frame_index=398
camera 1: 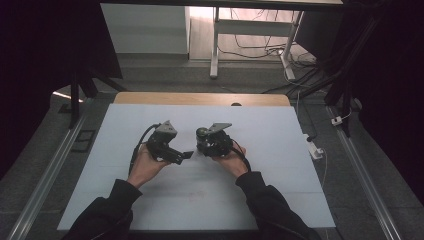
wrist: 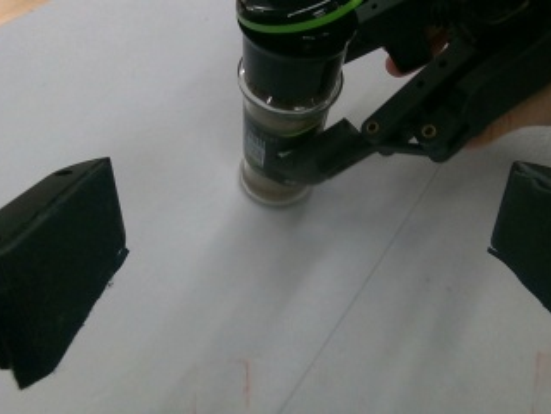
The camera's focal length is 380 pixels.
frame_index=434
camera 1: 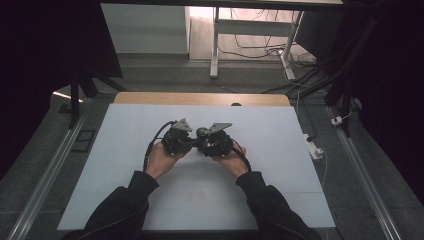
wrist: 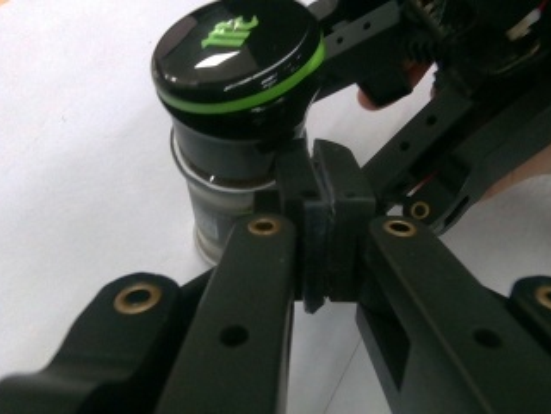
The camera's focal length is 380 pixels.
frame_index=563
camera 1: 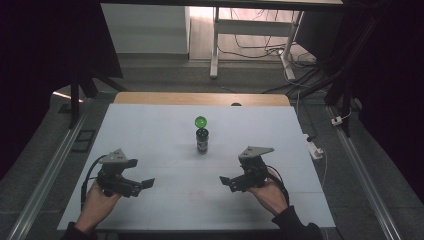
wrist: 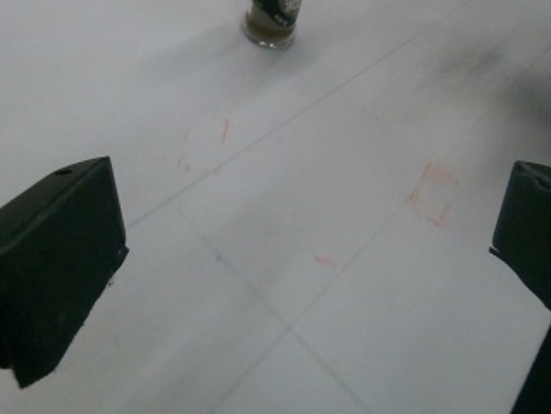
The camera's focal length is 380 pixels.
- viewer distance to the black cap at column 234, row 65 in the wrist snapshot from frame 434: 8.3 centimeters
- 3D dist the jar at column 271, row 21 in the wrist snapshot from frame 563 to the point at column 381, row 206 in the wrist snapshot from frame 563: 15.3 centimeters
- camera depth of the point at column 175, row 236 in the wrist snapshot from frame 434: 18.2 centimeters
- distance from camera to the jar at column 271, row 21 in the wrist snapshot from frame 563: 26.6 centimeters
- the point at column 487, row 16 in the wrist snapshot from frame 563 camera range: 38.3 centimeters
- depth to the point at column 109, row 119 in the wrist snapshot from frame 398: 22.8 centimeters
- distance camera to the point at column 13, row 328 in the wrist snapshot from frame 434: 15.8 centimeters
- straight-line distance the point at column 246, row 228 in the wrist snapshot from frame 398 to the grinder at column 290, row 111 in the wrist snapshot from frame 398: 7.8 centimeters
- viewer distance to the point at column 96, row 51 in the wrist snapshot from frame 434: 23.6 centimeters
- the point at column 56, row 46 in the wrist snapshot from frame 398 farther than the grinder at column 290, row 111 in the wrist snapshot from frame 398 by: 11.3 centimeters
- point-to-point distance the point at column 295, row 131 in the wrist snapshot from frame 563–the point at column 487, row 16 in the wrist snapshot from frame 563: 29.2 centimeters
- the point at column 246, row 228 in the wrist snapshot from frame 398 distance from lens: 19.9 centimeters
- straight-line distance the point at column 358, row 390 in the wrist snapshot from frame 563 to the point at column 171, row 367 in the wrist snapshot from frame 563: 8.8 centimeters
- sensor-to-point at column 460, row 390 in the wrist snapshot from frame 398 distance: 16.6 centimeters
